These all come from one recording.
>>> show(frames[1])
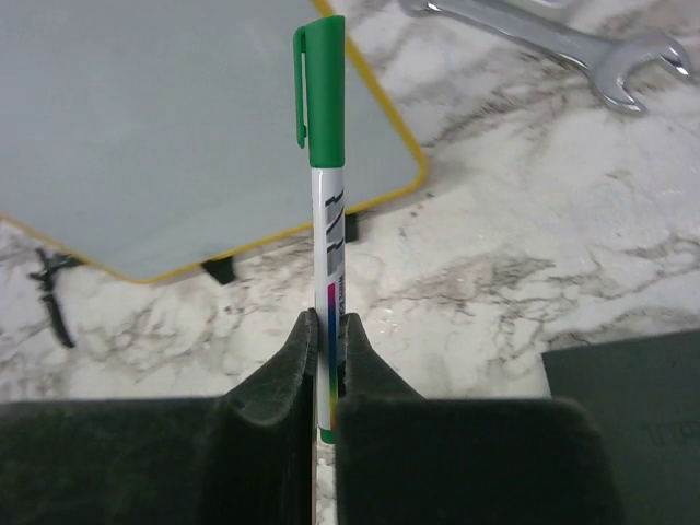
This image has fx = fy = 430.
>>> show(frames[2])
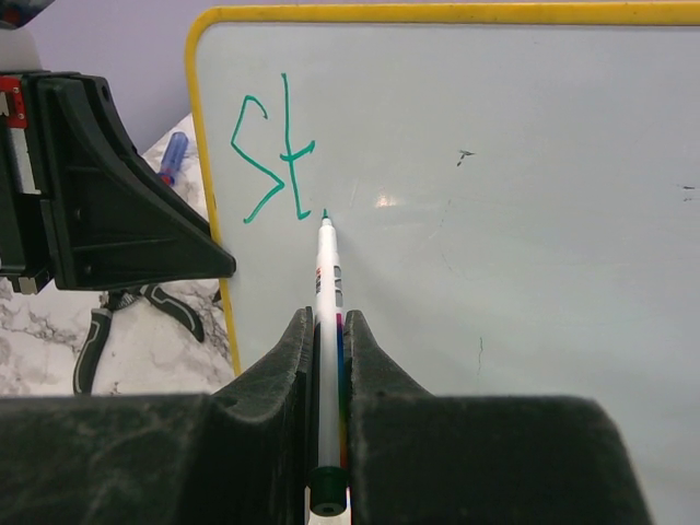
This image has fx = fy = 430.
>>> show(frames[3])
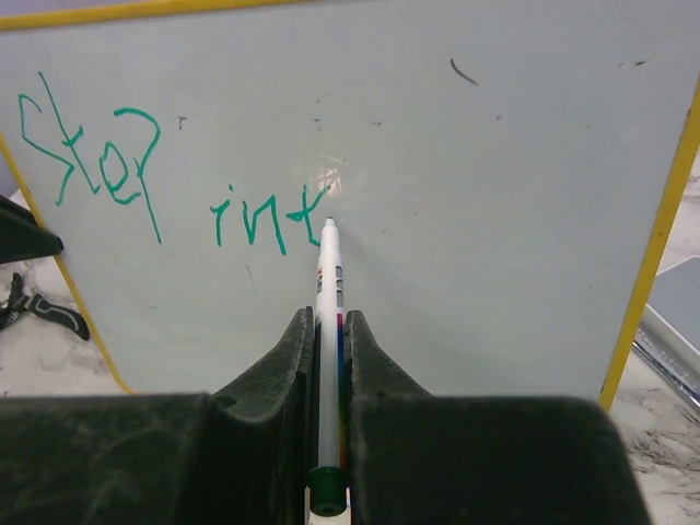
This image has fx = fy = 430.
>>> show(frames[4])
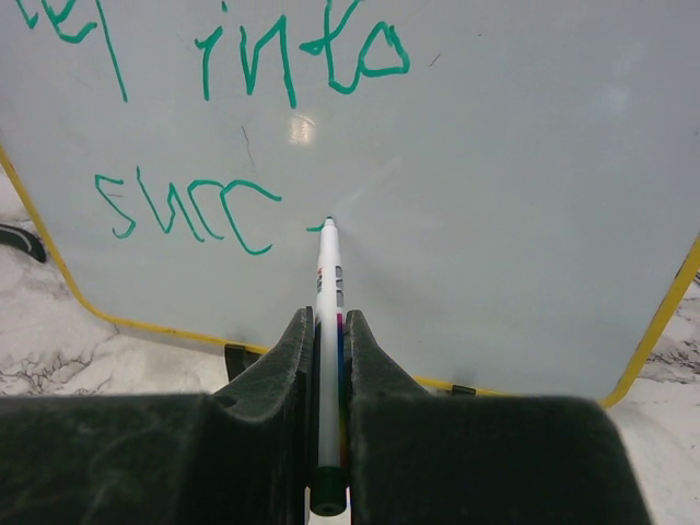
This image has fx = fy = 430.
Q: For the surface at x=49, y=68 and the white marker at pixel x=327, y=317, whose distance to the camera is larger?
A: surface at x=49, y=68
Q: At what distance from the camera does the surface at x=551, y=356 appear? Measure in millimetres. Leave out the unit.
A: 216
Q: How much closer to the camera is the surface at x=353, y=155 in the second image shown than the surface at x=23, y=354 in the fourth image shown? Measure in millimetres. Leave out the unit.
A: 149
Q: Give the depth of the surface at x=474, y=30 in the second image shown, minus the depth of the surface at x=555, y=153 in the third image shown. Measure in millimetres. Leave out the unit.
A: -24
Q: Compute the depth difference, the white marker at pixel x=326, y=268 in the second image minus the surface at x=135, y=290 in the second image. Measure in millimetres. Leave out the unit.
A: -283
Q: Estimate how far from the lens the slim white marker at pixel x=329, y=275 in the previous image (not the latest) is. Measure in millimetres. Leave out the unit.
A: 163
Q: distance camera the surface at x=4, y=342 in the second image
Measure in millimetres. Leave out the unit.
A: 444
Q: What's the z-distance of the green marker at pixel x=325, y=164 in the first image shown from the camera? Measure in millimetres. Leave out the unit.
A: 125
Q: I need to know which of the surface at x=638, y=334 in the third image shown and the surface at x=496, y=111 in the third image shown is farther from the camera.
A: surface at x=638, y=334 in the third image shown
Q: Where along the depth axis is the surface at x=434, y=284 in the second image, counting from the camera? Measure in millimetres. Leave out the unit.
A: 186
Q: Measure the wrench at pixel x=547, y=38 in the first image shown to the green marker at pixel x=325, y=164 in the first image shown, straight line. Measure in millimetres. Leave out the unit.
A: 252
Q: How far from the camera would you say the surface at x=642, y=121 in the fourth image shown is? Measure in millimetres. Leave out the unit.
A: 144
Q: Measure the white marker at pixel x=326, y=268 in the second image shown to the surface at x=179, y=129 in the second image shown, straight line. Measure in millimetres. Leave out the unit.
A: 563
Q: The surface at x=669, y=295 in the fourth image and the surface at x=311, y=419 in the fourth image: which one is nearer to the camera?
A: surface at x=311, y=419 in the fourth image
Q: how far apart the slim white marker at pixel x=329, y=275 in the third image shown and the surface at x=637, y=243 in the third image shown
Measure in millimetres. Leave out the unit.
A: 122
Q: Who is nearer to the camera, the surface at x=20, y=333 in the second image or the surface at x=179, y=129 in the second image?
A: surface at x=20, y=333 in the second image
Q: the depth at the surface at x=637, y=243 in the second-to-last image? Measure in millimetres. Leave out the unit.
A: 168
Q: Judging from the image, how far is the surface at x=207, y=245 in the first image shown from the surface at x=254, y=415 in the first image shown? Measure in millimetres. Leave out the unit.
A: 346
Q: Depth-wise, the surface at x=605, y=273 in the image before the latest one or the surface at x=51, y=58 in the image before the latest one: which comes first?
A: surface at x=605, y=273 in the image before the latest one
